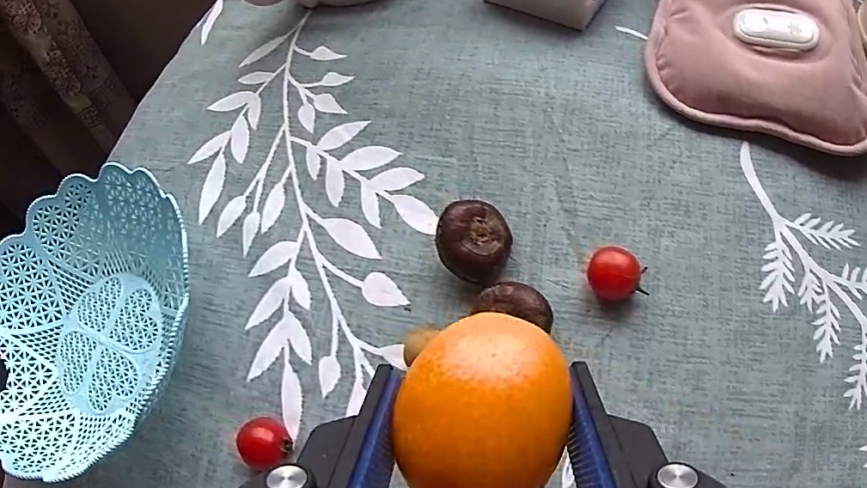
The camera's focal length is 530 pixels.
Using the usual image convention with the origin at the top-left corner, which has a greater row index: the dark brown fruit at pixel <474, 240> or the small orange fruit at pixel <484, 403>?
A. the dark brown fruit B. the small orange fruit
B.
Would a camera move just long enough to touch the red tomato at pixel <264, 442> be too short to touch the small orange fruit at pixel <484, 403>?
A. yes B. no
B.
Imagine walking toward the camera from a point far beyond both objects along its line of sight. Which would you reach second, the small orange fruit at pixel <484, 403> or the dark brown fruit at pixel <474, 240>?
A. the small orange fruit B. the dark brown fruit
A.
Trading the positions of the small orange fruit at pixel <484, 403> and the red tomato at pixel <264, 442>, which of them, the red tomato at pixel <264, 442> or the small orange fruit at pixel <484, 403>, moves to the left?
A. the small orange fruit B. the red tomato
A.
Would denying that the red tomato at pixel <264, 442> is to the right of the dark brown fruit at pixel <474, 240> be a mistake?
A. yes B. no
B.
